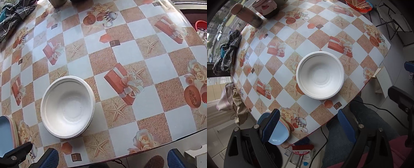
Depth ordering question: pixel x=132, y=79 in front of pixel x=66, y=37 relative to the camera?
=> Yes
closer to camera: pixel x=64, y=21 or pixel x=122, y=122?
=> Pixel x=122, y=122
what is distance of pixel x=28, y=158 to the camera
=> About 302 mm
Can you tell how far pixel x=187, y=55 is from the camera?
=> About 275 mm
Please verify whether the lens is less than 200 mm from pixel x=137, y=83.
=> No
